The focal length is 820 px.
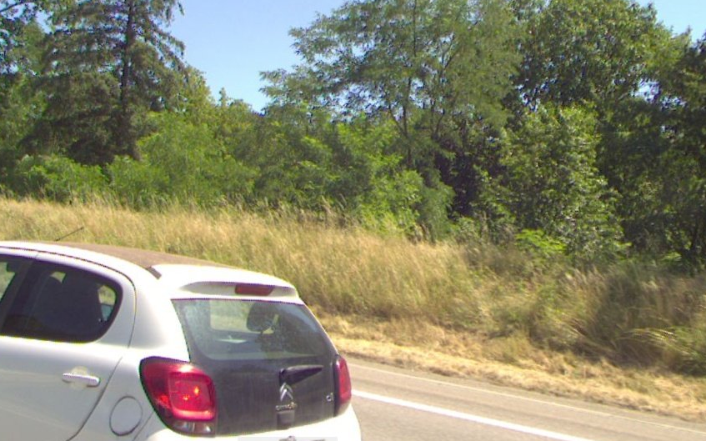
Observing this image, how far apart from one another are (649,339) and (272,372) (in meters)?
12.8

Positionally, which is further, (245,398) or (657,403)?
(657,403)

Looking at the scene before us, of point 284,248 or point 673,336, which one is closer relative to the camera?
point 673,336

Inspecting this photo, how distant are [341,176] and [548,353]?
10583 mm

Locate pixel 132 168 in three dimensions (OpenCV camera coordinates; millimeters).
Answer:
(-7739, -1707, 28897)

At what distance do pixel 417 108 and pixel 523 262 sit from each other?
13485mm

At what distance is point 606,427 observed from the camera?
1068 cm

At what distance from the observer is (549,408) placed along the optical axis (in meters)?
12.0

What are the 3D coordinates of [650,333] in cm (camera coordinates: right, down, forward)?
(524, 192, 1439)

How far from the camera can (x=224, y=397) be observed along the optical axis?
122 inches

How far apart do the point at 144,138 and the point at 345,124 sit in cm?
961

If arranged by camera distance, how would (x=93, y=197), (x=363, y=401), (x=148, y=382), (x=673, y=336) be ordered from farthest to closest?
(x=93, y=197) > (x=673, y=336) > (x=148, y=382) > (x=363, y=401)

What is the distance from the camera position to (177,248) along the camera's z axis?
21.3 metres

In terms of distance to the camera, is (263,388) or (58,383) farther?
(58,383)

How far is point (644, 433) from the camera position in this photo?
10545mm

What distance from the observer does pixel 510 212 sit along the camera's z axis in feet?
82.7

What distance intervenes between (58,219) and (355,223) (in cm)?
912

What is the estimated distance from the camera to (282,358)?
10.6 feet

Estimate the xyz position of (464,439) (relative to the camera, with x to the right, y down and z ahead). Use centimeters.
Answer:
(116, 218, 839)

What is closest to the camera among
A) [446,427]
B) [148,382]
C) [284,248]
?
[148,382]

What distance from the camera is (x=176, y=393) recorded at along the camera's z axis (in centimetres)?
322

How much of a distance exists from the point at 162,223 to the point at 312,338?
20.7 metres

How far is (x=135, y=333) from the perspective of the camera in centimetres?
393
